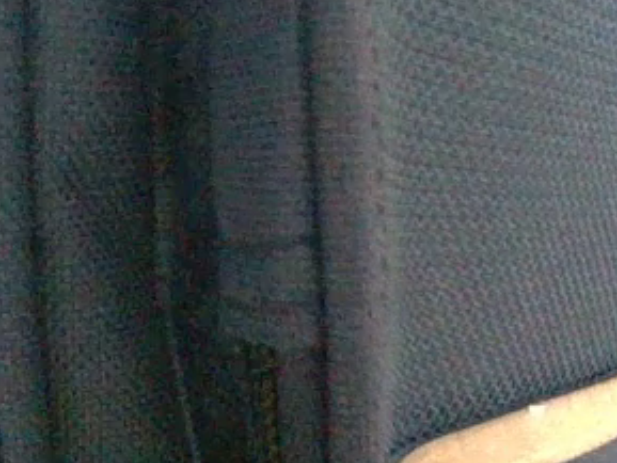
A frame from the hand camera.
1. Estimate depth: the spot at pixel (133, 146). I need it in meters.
0.084 m.
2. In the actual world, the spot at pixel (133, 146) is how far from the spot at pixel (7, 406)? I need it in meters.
0.031 m.
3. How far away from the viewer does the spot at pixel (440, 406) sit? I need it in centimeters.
10.0 cm.
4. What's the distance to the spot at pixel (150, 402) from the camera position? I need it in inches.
3.5 in.
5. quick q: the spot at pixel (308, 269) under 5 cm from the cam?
No.
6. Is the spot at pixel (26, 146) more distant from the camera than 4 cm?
Yes.
